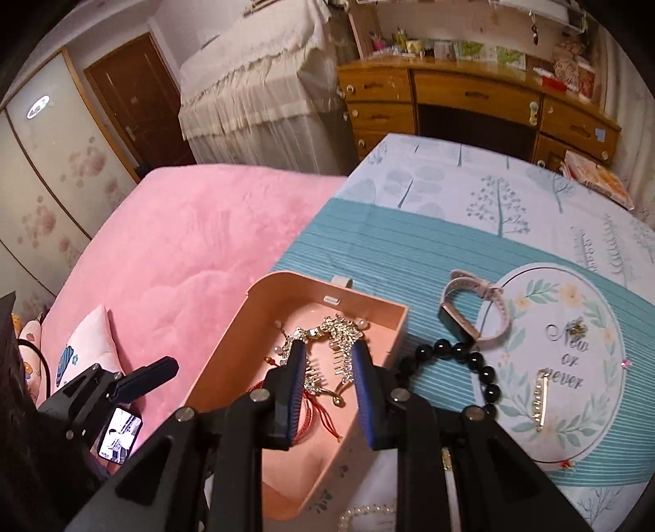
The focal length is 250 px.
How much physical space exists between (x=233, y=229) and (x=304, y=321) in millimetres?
430

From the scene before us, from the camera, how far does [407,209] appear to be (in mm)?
284

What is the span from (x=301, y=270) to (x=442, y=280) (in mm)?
147

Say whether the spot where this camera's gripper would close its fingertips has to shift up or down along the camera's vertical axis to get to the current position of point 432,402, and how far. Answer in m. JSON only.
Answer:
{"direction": "down", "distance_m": 0.056}

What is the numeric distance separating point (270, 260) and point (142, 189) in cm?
131.6

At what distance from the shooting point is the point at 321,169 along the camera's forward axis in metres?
1.215

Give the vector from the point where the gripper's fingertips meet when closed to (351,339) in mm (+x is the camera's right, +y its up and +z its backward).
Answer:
(18, -10, -72)

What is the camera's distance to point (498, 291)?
0.180 metres

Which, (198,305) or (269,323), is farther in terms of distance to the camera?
(198,305)

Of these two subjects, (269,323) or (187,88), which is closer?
(269,323)

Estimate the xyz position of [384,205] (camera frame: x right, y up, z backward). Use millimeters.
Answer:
(70, 96, -298)

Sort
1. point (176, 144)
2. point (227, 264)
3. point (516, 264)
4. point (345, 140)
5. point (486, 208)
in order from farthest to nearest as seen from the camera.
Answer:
point (176, 144)
point (345, 140)
point (227, 264)
point (486, 208)
point (516, 264)

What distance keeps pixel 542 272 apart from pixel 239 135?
5.310 feet

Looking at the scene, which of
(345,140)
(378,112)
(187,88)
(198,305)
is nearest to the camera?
(198,305)

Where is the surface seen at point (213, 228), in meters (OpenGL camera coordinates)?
(-0.304, 0.141, -0.603)

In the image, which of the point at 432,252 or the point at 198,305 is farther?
the point at 198,305

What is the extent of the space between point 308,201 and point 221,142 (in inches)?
54.04

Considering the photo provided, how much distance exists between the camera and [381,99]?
817mm

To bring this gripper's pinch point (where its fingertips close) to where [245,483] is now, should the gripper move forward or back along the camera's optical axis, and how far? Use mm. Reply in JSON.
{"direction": "back", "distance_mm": 87}

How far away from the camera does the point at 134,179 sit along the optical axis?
1.695 m

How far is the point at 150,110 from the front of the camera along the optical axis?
1.783 meters

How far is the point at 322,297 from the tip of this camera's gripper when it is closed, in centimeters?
9.1

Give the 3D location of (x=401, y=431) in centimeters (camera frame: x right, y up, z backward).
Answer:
(2.1, -4.3, -6.0)

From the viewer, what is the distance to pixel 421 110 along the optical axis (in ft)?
2.564

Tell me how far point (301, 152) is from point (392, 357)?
1288mm

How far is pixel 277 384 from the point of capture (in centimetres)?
8.5

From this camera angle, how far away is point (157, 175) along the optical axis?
1.150 meters
